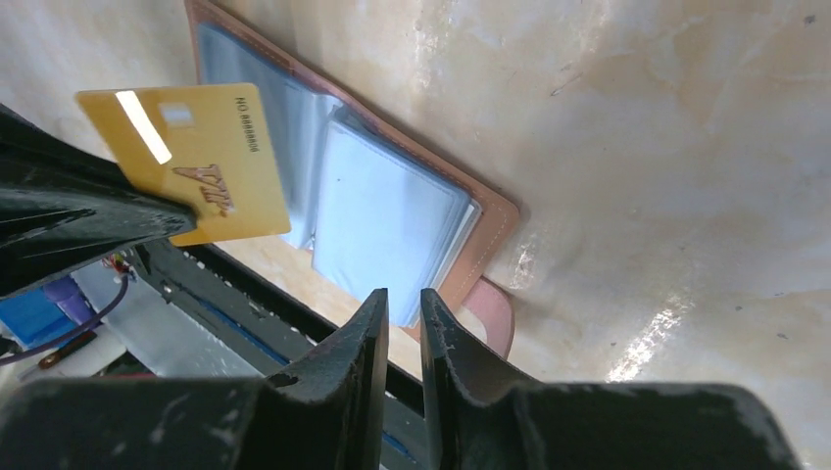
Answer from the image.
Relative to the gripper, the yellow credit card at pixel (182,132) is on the left.
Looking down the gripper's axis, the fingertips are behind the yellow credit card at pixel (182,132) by 5 cm.
